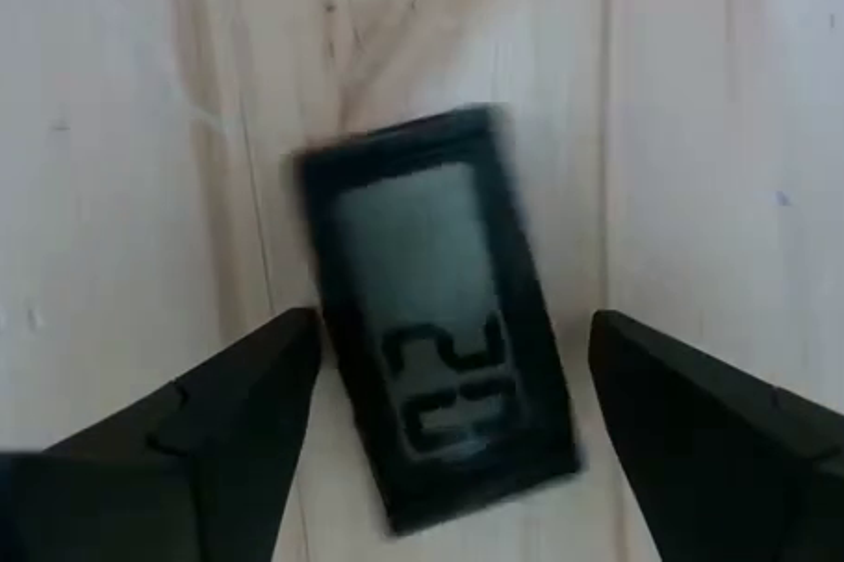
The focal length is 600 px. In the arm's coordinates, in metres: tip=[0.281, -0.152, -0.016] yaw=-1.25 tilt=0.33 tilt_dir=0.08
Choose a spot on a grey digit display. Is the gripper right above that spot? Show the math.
Grey digit display: pixel (434, 342)
Spot straight below the gripper: (457, 333)
Error right in the picture ≈ -0.006 m
Error up in the picture ≈ 0.001 m
Picture right, in the arm's axes = (cos(yaw), sin(yaw)) = (cos(-1.25), sin(-1.25)) = (0.315, -0.949)
Picture up, in the arm's axes = (-sin(yaw), cos(yaw)) = (0.949, 0.315)
Move = error right * picture right + error up * picture up = -0.006 * (0.315, -0.949) + 0.001 * (0.949, 0.315) = (-0.001, 0.006) m
Goal = tip + move = (0.281, -0.152) + (-0.001, 0.006) = (0.280, -0.146) m
Distance to move = sqrt((-0.001)^2 + 0.006^2) = 0.006 m
Lined up (within 0.02 m)? 0.006 < 0.02, so yes
